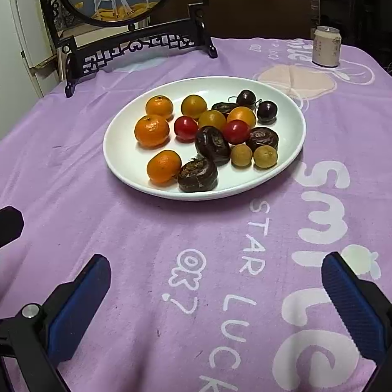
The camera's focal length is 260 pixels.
- For the log: distance between the purple cloth at (347,144) and the drink can at (326,46)? Use a full sentence.
- The 3D distance between the purple cloth at (347,144) and the drink can at (326,46) comes to 30.9 cm.
- How much distance separates the camera from the surface at (30,67)? Use a full sentence.
- The estimated depth of the surface at (30,67) from the camera is 117.1 cm.
- Do you think the purple cloth at (347,144) or the drink can at (326,46) is closer to the camera? Use a full sentence.
- Of the drink can at (326,46) and the purple cloth at (347,144), the one nearer the lens is the purple cloth.
